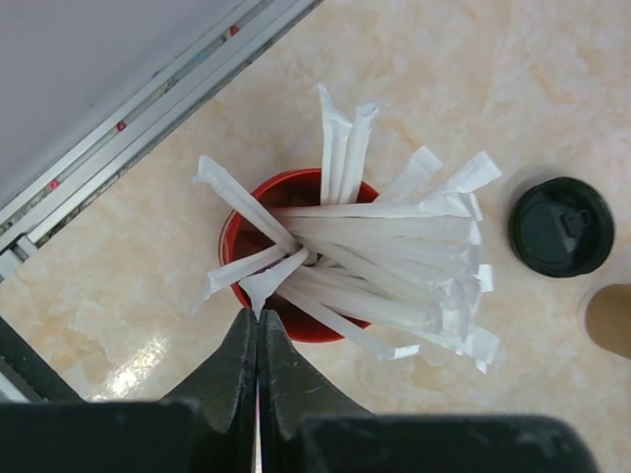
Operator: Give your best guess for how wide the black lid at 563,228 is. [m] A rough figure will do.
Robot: Probably around 0.10 meters.
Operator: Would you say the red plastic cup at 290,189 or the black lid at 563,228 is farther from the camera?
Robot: the black lid
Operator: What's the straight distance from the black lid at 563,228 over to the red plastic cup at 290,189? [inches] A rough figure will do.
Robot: Straight line: 12 inches.
